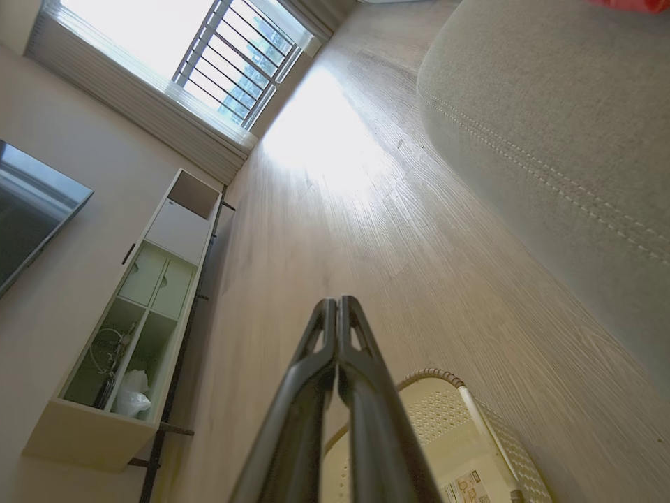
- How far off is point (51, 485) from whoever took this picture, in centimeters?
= 115.1
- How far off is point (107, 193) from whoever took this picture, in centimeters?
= 226.8
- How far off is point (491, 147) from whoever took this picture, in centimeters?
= 26.1
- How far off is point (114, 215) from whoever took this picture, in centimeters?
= 217.8
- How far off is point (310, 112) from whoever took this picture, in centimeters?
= 225.7
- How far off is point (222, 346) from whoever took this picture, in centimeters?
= 151.0
